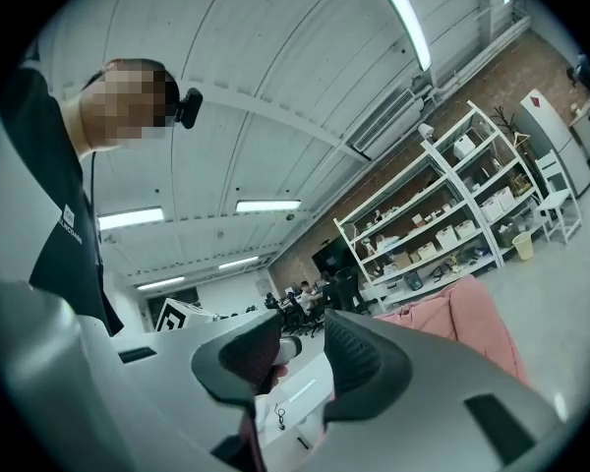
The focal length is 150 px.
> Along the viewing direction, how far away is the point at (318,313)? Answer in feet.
12.7
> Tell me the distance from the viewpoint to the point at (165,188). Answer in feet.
6.1
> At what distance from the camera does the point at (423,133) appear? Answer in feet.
5.9
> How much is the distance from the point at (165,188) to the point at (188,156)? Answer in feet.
2.2
